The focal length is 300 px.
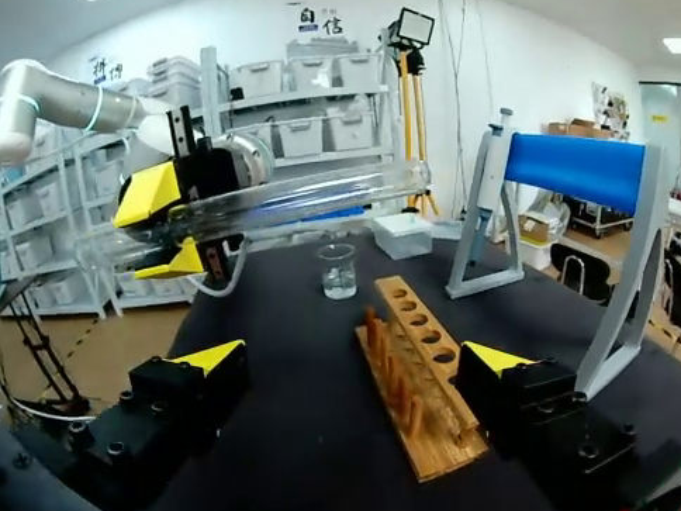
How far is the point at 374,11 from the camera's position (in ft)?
6.295

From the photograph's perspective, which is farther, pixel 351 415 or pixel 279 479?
pixel 351 415

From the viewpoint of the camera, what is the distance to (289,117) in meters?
2.038

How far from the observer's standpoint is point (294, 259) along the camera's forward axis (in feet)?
2.373

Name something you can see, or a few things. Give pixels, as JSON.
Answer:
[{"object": "tube", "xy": [293, 207]}, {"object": "rack", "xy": [415, 385]}, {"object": "small beaker", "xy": [338, 269]}]

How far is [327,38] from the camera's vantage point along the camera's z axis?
1.952 m

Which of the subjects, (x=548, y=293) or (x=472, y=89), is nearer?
(x=548, y=293)

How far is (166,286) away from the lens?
1.923 m

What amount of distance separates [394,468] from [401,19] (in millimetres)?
1889

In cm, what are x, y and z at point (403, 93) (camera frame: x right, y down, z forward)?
(37.8, -99.4, 160.7)

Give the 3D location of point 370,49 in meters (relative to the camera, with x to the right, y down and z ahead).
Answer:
(0.235, -1.718, 2.052)

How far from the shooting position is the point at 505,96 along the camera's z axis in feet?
7.765

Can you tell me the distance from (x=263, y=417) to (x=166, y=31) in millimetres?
2887

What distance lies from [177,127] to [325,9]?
2.596 m

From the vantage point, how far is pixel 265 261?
733 mm

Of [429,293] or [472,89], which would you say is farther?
[472,89]

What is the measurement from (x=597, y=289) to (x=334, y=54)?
239.7 cm

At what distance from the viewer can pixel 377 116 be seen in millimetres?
2064
